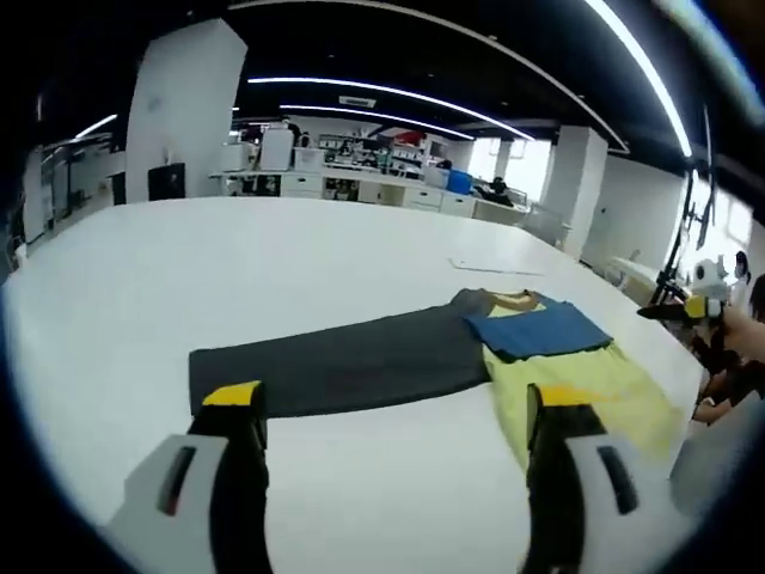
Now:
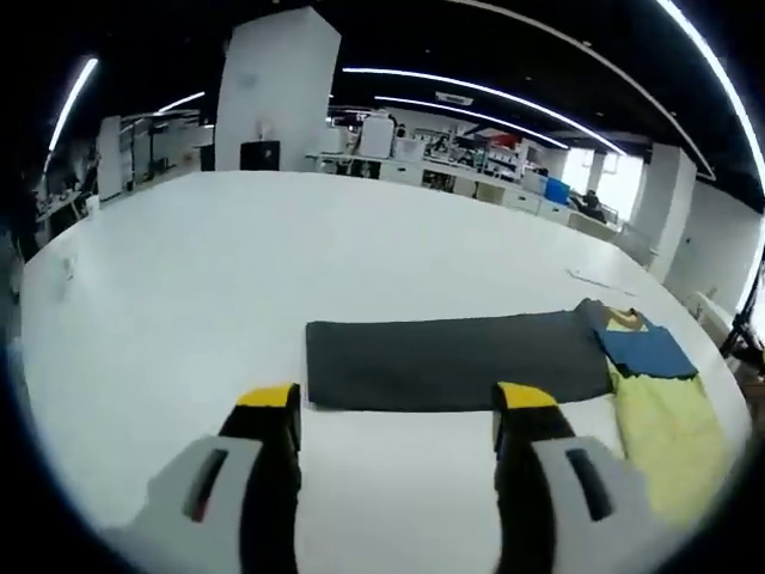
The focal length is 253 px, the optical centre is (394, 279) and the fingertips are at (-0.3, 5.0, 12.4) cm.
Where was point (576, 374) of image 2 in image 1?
[454, 367]
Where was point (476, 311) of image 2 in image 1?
[350, 317]
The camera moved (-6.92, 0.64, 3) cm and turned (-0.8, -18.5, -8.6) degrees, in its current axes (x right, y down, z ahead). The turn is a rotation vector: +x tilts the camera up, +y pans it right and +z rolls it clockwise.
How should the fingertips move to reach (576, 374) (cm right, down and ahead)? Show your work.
Same point in image 1: (454, 367)
Lens distortion: too large to triangulate
Estimated depth ≈ 20.0 cm
Right of the camera ≈ 19.2 cm
Down from the camera ≈ 10.0 cm
Offset = (right, down, depth) − fingertips = (19.2, 10.0, 20.0) − (-0.3, 5.0, 12.4) = (19.5, 5.0, 7.6) cm
Between the fingers? no
